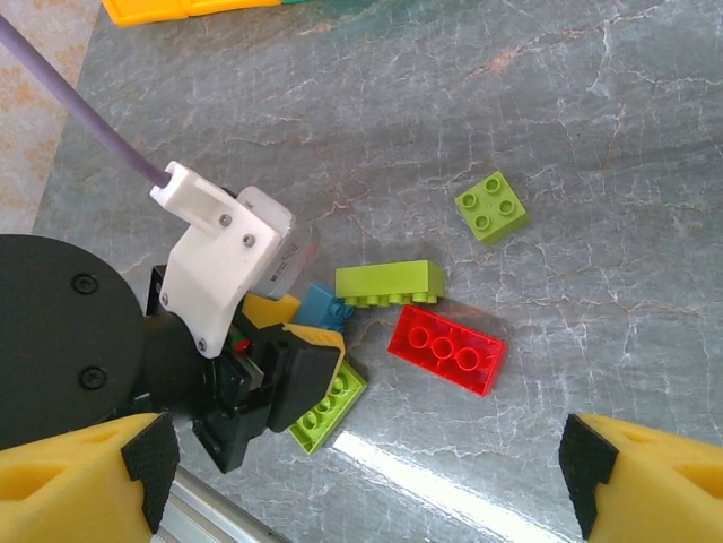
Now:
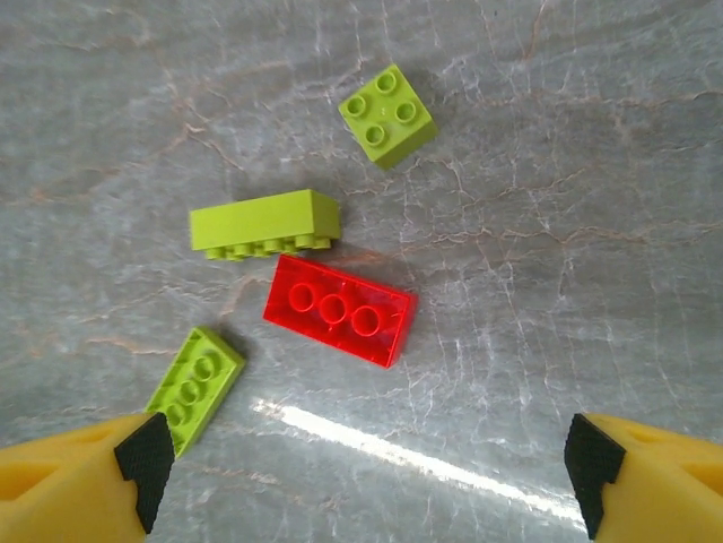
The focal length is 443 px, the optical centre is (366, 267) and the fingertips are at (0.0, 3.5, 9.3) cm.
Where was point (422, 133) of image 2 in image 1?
[518, 222]
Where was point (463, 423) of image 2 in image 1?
[541, 450]
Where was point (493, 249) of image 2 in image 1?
[570, 312]
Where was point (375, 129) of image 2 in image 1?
[482, 218]
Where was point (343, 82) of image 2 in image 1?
[457, 178]
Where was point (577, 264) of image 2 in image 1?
[640, 329]
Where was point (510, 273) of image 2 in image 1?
[584, 331]
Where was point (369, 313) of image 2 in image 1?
[470, 354]
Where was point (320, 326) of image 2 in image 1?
[431, 360]
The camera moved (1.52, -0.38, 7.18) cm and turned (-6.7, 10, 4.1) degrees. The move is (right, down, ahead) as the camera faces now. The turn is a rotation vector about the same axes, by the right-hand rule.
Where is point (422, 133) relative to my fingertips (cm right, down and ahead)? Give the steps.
Same point in image 1: (518, 222)
Lens distortion: small
With the camera's turn undone = (518, 222) rotated by (6.7, -10, -4.1) degrees = (432, 164)
Parallax in y = 164 − 133 = 31 px
Pixels from centre = 164 − 267 = -103 px
Depth = (focal length × move down − pixels from centre × move ahead) ÷ parallax = (443 × (-0.38) − (-103) × 7.18) ÷ 31 = (-168.34 − (-739.54)) ÷ 31 = 571.2 ÷ 31 = 18.4 cm
Right of the camera = (x − centre x) × depth ÷ focal length = (422 − 366) × 18.4 ÷ 443 = 2.3 cm
Down from the camera = (y − centre y) × depth ÷ focal length = (133 − 267) × 18.4 ÷ 443 = -5.6 cm
From the fingertips = (right, down, depth) − fingertips = (2.3, -5.6, 18.4) − (0.0, 3.5, 9.3) = (2.3, -9.1, 9.1) cm
If I closed now, would that point be between the fingertips? no
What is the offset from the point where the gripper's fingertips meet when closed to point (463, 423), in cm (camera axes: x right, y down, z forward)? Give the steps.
Same point in image 1: (541, 450)
Lens distortion: small
With the camera's turn undone = (541, 450) rotated by (6.7, -10, -4.1) degrees = (461, 375)
Parallax in y = 375 − 423 = -48 px
Pixels from centre = 375 − 267 = 108 px
Depth = (focal length × move down − pixels from centre × move ahead) ÷ parallax = (443 × (-0.38) − 108 × 7.18) ÷ (-48) = (-168.34 − 775.44) ÷ (-48) = -943.78 ÷ (-48) = 19.7 cm
Right of the camera = (x − centre x) × depth ÷ focal length = (463 − 366) × 19.7 ÷ 443 = 4.3 cm
Down from the camera = (y − centre y) × depth ÷ focal length = (423 − 267) × 19.7 ÷ 443 = 6.9 cm
From the fingertips = (right, down, depth) − fingertips = (4.3, 6.9, 19.7) − (0.0, 3.5, 9.3) = (4.3, 3.4, 10.4) cm
If I closed now, would that point be between the fingertips? no
